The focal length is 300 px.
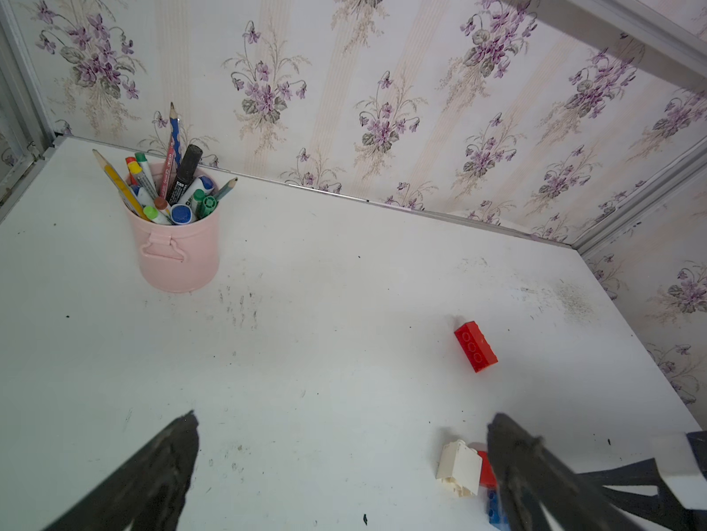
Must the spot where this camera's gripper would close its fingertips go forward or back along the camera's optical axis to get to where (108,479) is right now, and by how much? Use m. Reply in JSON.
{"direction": "back", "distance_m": 0.029}

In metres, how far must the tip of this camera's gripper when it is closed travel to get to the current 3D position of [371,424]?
0.295

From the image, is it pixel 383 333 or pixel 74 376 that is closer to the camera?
pixel 74 376

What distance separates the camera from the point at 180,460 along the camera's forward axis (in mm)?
86

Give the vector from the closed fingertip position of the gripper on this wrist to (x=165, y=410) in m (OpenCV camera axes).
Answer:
(-0.186, 0.087, 0.198)

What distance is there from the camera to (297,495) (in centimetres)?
29.4

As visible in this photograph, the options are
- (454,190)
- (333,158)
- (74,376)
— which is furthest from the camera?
(454,190)

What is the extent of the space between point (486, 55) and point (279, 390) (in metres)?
0.563

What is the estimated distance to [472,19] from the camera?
444 mm

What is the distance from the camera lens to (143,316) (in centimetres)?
33.6

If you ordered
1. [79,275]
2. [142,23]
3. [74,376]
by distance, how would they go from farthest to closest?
[142,23] > [79,275] > [74,376]

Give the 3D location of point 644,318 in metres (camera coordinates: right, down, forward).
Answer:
(0.691, 0.117, 0.734)

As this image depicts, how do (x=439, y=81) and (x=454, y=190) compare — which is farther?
(x=454, y=190)

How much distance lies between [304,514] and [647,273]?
90.0cm

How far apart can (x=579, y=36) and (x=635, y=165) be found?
0.365 m

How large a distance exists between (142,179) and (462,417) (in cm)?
46.6

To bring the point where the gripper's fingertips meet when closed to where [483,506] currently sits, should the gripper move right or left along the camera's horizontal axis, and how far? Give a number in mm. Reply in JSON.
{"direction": "right", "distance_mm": 154}

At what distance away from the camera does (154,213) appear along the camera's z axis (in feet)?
0.874

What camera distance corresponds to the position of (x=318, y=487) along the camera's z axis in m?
0.304

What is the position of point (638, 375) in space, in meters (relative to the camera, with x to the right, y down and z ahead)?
(0.550, 0.198, 0.597)

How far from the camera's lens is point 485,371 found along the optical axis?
46.8 centimetres

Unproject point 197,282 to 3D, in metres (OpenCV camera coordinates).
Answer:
(-0.197, 0.020, 0.368)

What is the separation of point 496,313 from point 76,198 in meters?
0.680

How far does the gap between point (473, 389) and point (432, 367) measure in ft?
0.217

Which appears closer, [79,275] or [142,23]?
[79,275]

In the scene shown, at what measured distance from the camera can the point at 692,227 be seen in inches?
26.61

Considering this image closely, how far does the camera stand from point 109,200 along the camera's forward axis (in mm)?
404
